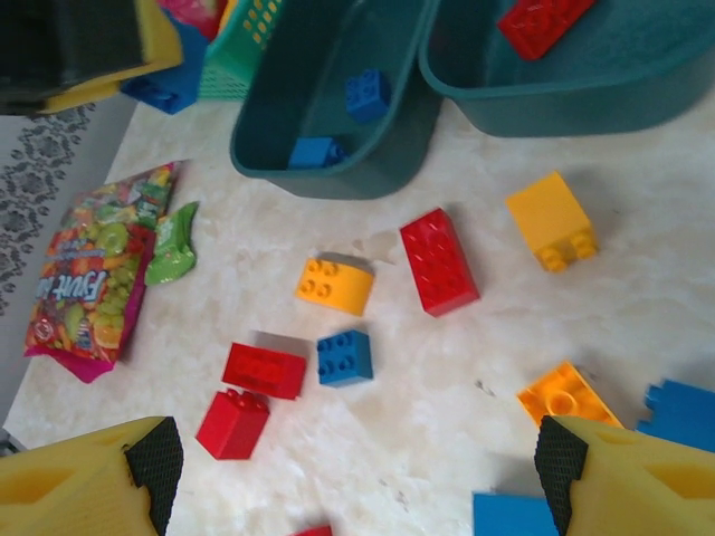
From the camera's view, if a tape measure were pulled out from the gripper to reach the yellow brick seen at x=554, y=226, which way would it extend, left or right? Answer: Right.
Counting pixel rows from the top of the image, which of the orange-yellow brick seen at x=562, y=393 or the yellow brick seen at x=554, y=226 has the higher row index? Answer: The orange-yellow brick.
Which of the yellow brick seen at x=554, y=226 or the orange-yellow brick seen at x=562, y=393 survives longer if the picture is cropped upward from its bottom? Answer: The yellow brick.
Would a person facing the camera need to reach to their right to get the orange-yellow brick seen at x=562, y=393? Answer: No.
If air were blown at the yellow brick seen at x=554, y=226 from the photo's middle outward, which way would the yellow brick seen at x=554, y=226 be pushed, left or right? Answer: Right.
